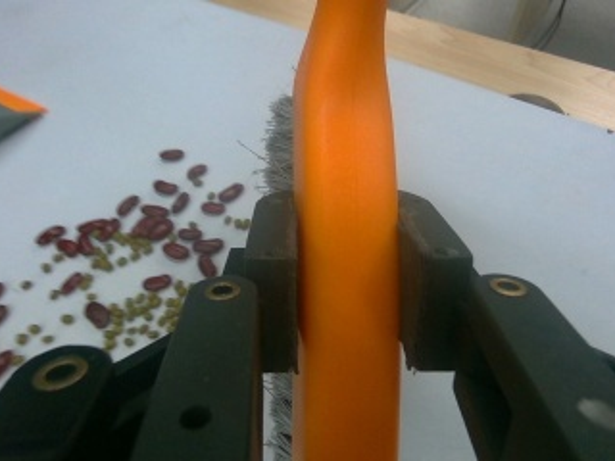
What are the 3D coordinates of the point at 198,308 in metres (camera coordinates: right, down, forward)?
(-0.017, 0.013, 0.067)

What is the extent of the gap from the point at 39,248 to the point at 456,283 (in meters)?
0.243

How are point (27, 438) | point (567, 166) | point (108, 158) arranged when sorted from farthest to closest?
point (108, 158), point (567, 166), point (27, 438)

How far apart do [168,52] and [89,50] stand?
0.071 m

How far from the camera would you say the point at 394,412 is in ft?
0.269

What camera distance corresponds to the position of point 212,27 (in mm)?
368

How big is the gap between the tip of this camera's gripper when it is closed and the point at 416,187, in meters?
0.152

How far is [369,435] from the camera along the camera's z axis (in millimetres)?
77

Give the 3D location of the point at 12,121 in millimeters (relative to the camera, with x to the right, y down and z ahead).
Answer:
(-205, -75, 288)

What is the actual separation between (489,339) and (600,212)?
0.220 meters

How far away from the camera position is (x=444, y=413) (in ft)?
0.577

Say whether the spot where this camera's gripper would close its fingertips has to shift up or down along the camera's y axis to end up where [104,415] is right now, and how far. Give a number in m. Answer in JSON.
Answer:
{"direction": "down", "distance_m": 0.019}

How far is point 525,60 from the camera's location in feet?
1.143

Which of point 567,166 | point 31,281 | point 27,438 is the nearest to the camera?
point 27,438

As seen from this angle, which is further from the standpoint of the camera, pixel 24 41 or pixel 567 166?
pixel 24 41

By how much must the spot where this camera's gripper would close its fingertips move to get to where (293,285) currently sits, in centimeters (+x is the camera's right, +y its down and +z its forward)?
(-1.2, 0.3, -3.8)

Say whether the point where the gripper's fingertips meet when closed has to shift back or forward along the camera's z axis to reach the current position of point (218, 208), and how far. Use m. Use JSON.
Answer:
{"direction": "forward", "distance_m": 0.133}

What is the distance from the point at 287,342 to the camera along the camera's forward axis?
2.99 inches

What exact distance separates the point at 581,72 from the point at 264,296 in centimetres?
37.7

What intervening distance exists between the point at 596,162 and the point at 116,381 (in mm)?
290

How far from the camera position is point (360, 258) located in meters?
0.078

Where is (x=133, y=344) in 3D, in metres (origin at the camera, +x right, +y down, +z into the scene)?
(-0.083, 0.055, 0.199)

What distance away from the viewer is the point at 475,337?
6.9 centimetres

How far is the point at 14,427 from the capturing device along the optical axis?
5.0cm

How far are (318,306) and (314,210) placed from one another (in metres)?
0.019

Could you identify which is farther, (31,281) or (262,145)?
(262,145)

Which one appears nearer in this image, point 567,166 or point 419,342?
point 419,342
